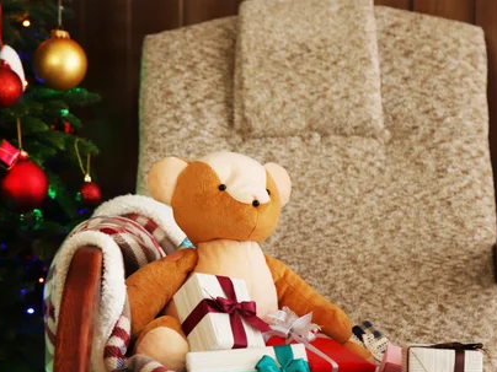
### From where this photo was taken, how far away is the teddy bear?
5.4 feet.

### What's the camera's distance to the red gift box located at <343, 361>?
5.0 feet.

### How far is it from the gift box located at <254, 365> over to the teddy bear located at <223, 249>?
0.8 feet.

